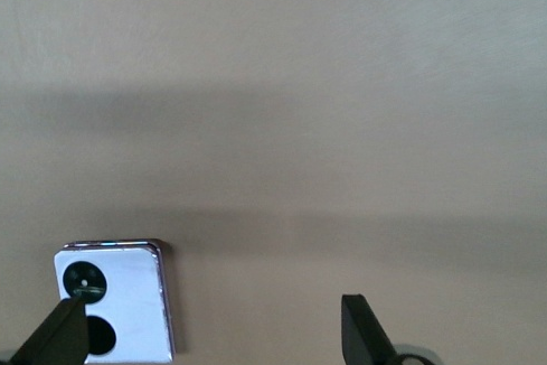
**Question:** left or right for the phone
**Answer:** Left, judging by the image.

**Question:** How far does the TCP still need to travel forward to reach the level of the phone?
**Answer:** Still 118 millimetres.

